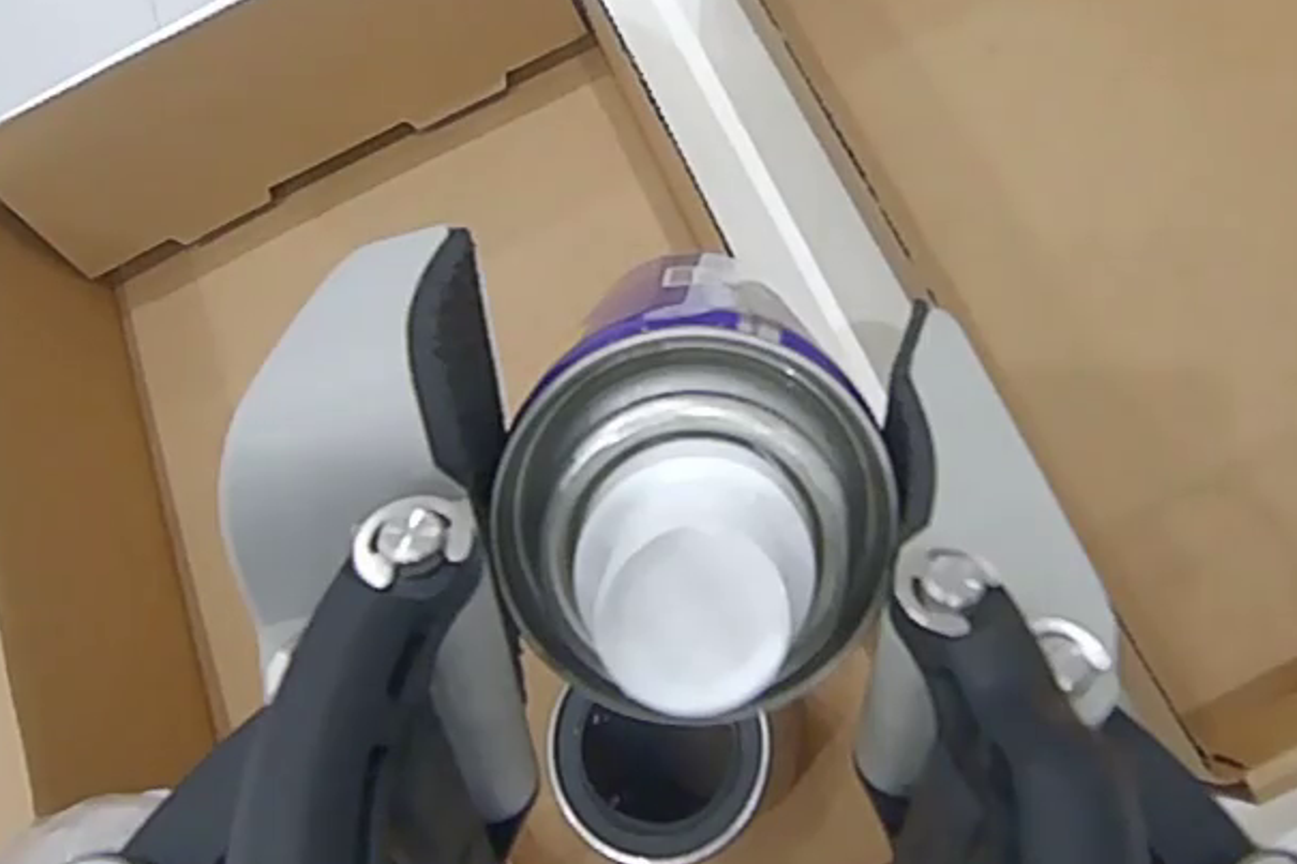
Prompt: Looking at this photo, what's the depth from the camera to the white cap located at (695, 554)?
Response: 9.9 cm.

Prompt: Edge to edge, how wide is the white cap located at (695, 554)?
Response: 2.4 cm.

